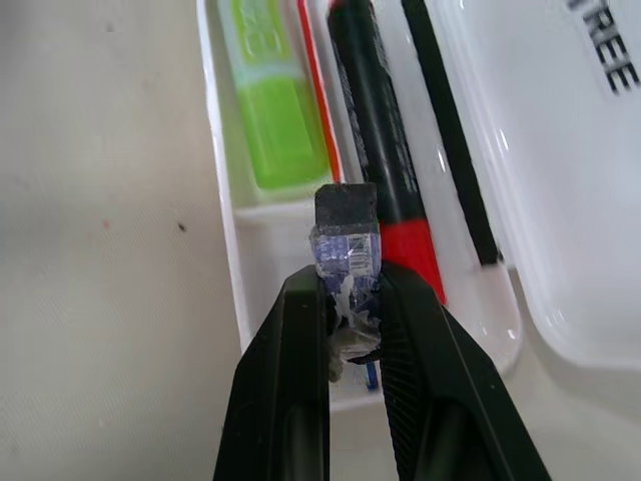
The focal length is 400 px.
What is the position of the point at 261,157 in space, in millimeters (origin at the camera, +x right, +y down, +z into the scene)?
(-22, -34, 163)

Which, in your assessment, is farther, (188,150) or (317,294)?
(188,150)

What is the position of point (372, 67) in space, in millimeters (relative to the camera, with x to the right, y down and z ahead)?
(23, -69, 159)

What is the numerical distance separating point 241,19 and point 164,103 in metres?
0.051

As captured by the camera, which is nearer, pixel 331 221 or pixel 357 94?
pixel 331 221

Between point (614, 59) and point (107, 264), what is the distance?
0.612 feet

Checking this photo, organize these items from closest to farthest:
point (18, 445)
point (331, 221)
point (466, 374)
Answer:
1. point (466, 374)
2. point (331, 221)
3. point (18, 445)

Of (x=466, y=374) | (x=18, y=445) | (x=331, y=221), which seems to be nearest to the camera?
(x=466, y=374)

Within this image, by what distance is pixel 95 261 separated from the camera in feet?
0.493

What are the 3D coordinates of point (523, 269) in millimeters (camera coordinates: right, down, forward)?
(82, 12, 156)

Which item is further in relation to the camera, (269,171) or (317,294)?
(269,171)

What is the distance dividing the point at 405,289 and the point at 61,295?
0.131 metres

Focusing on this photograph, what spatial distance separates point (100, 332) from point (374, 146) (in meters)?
0.124

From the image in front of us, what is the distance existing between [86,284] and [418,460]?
133 mm

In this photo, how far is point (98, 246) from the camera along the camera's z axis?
15.2 centimetres

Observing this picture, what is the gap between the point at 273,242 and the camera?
157 mm

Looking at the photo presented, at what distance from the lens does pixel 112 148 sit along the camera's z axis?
0.164 metres

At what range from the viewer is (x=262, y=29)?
0.175m

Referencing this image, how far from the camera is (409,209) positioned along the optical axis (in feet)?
0.494

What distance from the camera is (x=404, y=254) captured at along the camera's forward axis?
14.8 cm

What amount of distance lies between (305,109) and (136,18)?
94 mm

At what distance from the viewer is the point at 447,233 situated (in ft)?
0.528

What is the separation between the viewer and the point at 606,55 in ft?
0.403
